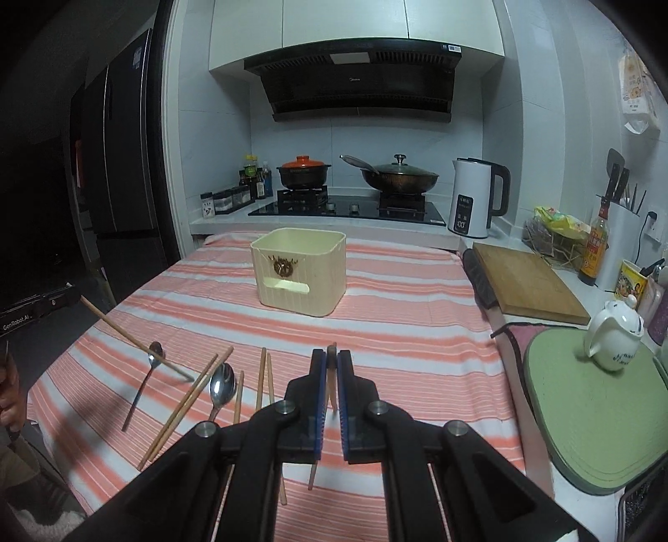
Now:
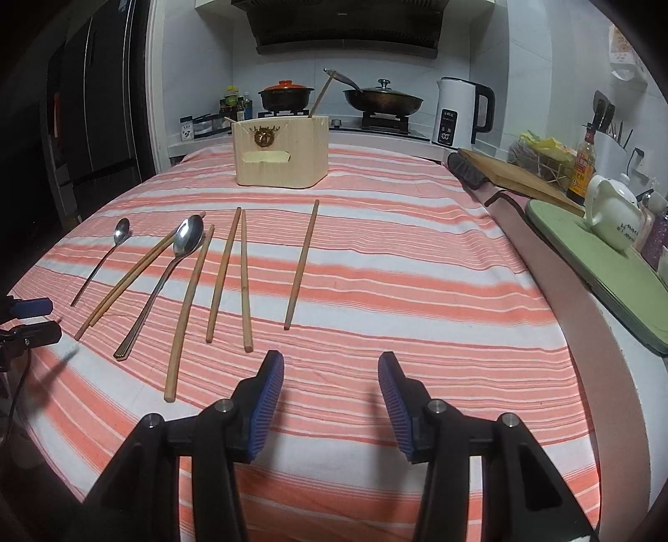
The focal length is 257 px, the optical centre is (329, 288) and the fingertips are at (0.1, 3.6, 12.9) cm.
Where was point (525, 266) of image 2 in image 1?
[514, 411]
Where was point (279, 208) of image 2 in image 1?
[301, 352]
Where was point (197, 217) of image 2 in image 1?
[226, 367]
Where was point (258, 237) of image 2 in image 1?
[283, 390]
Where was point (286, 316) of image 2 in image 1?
[309, 480]
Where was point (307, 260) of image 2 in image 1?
[326, 423]
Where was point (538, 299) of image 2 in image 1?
[515, 449]
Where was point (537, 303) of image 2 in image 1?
[512, 453]
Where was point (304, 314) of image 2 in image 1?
[323, 478]
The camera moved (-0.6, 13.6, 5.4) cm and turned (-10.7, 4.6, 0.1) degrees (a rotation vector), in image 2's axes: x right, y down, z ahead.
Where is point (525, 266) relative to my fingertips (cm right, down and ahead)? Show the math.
Same point in image 1: (514, 411)
Lens distortion: too large to triangulate
Depth ≈ 23.4 cm
Right of the camera ≈ 22.8 cm
Down from the camera ≈ -2.6 cm
From the fingertips = (right, down, depth) − fingertips = (22.8, -2.6, 23.4) − (0.1, 3.6, 12.9) = (22.7, -6.2, 10.5) cm
Would the fingertips close on that exact spot? no
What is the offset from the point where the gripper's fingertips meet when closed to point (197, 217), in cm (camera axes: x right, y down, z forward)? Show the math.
Same point in image 1: (226, 367)
Lens distortion: too large to triangulate
Depth ≈ 27.5 cm
Right of the camera ≈ -16.1 cm
Down from the camera ≈ -8.6 cm
From the fingertips = (right, down, depth) − fingertips = (-16.1, -8.6, 27.5) − (0.1, 3.6, 12.9) = (-16.2, -12.2, 14.6) cm
Would the fingertips close on that exact spot? no
